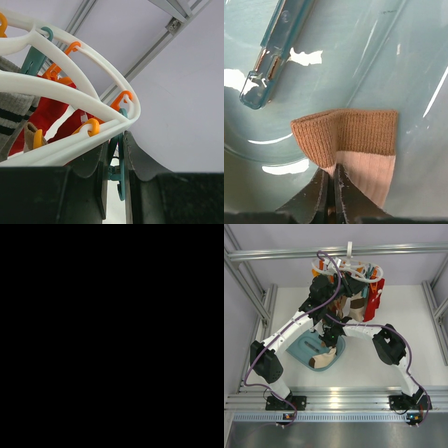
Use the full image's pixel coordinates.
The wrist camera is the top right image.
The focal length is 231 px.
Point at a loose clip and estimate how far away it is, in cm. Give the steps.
Pixel: (276, 51)
Endpoints: (261, 42), (290, 55)
Size in pixels = √((290 - 261)² + (55 - 42)²) = 32 px
True size ≈ 1.6 cm
Depth = focal length · true size / size in pixels = 231 · 1.6 / 32 = 11.6 cm
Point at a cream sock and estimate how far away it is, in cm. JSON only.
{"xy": [361, 133], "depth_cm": 13.6}
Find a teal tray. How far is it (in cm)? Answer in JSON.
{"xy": [432, 83], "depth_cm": 13.2}
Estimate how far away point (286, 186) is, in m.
0.154
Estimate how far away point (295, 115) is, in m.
0.145
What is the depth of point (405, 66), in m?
0.132
